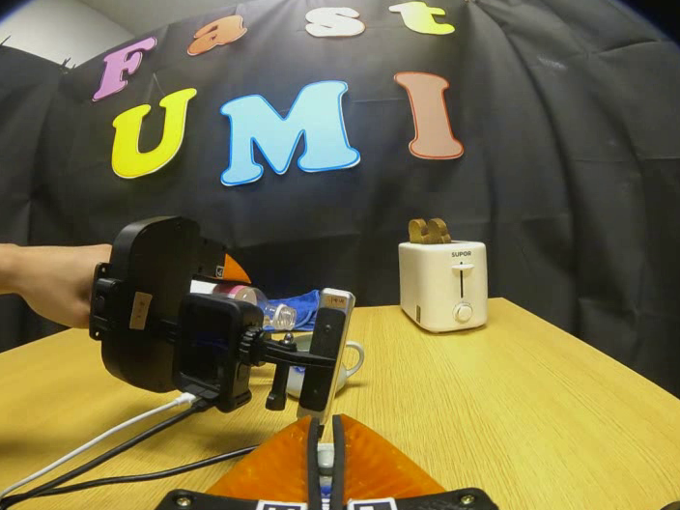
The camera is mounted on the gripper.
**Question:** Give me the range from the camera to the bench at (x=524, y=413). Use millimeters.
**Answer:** 222 mm.

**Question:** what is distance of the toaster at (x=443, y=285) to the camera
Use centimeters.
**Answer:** 47.9 cm.

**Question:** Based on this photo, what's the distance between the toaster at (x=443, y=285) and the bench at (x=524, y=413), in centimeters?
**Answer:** 28.1 cm.

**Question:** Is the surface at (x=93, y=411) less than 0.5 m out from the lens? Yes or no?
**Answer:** Yes.

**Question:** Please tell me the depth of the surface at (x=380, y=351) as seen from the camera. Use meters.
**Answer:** 0.439 m.

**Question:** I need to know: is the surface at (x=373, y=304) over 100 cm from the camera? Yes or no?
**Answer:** No.

